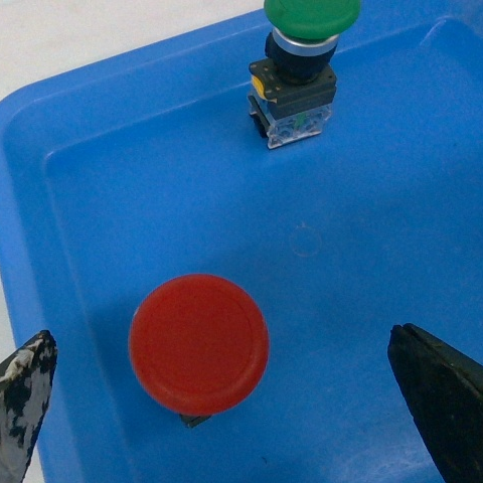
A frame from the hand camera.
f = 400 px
How far is it, along the gripper's heading, from the fingertips to the red button (mm)?
7 millimetres
How much do the fingers need to go left or right to get in line with the red button (mm)?
6 millimetres to the left
